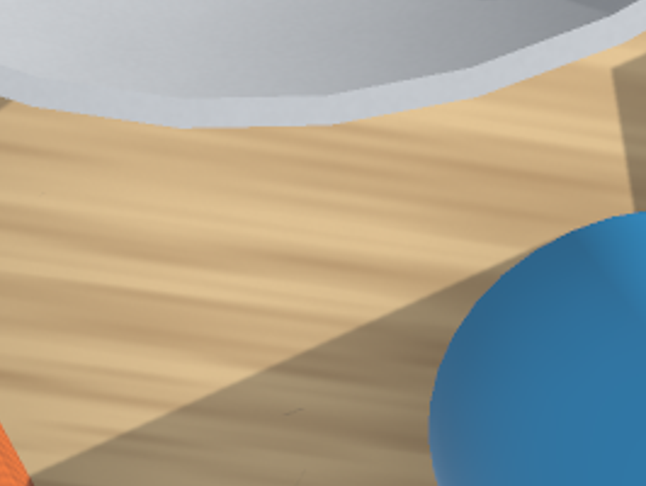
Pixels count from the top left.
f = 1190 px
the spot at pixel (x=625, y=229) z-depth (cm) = 18.3
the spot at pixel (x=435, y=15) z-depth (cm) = 12.6
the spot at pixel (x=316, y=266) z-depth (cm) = 18.7
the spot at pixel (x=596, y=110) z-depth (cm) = 18.2
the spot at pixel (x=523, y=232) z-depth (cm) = 18.8
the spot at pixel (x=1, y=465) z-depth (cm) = 18.6
